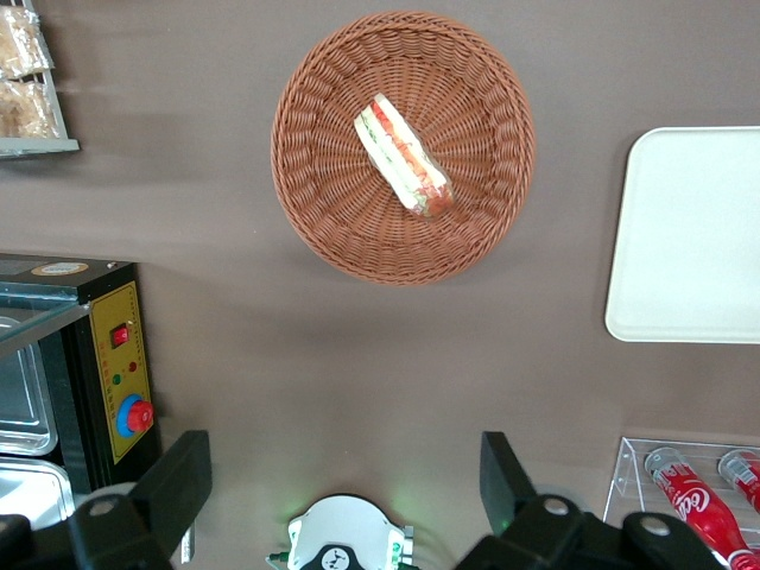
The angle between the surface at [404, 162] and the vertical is 49 deg.
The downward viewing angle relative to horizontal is 72 deg.
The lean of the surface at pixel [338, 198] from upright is 87 deg.
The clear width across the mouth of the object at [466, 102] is 274 mm.
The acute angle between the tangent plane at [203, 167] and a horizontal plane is 0 deg.
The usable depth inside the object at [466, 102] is 43 mm.
